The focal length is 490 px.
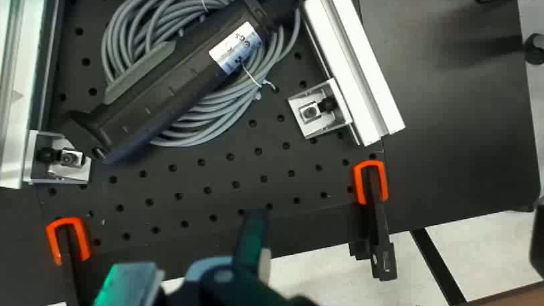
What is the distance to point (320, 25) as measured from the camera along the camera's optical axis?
1.376ft

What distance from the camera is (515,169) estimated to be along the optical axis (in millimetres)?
491

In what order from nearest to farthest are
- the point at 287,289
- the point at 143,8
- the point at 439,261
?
the point at 143,8, the point at 439,261, the point at 287,289

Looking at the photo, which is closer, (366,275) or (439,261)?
(439,261)

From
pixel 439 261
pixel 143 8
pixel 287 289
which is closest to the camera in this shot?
pixel 143 8

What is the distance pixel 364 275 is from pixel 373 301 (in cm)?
6.8

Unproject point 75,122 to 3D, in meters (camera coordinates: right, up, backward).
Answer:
(-0.152, 0.024, -0.400)

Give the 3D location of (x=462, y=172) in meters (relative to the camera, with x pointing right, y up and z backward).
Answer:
(0.197, -0.020, -0.487)

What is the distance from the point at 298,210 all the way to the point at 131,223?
15.5 centimetres

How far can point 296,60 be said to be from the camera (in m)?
0.46

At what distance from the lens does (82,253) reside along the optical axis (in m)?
0.46

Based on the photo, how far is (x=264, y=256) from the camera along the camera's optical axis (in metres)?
0.14

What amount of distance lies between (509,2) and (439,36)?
0.08m

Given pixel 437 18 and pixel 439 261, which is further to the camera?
pixel 439 261

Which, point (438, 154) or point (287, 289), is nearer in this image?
point (438, 154)

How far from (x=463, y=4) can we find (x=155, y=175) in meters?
0.34

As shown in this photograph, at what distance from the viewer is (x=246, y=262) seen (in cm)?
12.2

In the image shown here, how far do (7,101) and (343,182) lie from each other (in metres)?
0.29

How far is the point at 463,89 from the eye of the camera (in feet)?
1.58

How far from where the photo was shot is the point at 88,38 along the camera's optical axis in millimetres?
447

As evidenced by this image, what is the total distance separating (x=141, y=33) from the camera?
17.09 inches

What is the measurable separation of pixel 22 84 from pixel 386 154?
0.32 m

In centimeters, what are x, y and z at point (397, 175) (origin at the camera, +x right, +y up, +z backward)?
(12.7, -2.3, -48.3)
